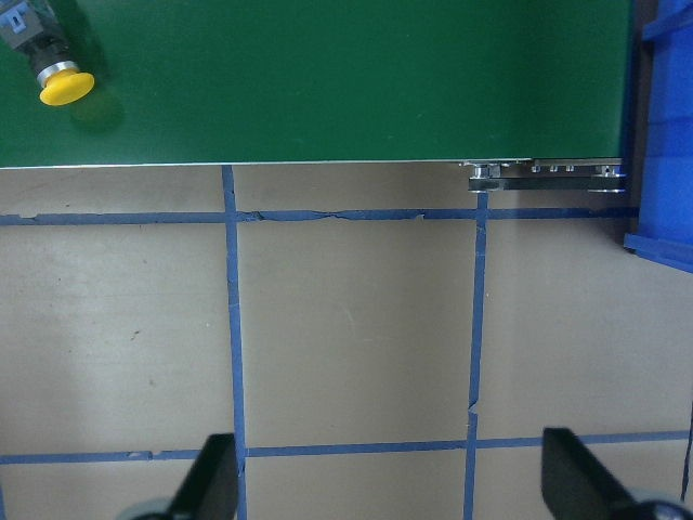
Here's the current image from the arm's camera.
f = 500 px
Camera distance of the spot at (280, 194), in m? Around 0.468 metres
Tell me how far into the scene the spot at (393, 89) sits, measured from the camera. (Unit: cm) Around 38.6 centimetres
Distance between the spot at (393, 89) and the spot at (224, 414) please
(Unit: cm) Around 34.7 centimetres
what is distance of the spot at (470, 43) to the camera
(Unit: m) Around 0.383 metres
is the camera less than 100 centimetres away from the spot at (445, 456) Yes
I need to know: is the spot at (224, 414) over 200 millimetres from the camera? Yes
